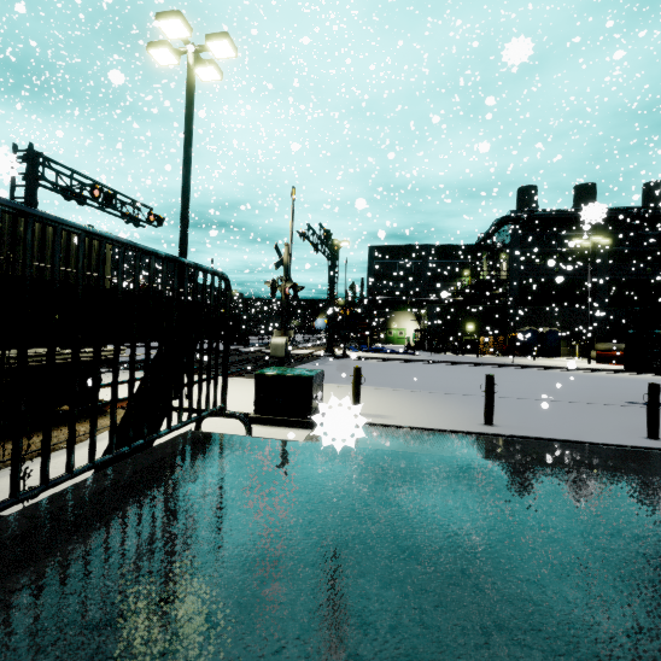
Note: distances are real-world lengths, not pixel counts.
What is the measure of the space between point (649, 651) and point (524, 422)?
960cm

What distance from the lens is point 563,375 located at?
77.9ft

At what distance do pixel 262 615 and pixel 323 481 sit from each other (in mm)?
803

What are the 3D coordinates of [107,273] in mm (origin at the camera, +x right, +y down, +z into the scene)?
(-5127, -1319, 8642)

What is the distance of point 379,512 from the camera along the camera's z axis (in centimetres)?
146

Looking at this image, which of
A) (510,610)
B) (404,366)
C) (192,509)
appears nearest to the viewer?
(510,610)

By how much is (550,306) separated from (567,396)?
27.5 metres

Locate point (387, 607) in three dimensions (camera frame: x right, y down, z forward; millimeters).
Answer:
(137, 671, 970)

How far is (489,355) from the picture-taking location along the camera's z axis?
40366 mm

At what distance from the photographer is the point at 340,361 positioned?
27.8 metres

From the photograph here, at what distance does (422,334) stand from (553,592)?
44.9 m

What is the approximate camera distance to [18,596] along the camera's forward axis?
0.93 meters

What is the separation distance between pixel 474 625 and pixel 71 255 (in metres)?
9.12

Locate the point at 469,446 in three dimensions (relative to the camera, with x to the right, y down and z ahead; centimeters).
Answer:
(263, 220, 753)

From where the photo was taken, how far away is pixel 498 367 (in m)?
27.5

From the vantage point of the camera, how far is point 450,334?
137ft

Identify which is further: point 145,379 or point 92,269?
point 92,269

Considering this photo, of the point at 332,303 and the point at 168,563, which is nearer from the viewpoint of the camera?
the point at 168,563

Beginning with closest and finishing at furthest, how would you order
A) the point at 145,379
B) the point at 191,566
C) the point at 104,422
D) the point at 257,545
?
1. the point at 191,566
2. the point at 257,545
3. the point at 145,379
4. the point at 104,422

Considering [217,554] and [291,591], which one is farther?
[217,554]

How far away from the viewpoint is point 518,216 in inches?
1527

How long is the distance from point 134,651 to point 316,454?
1315 millimetres

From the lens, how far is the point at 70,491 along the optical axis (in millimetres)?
1493
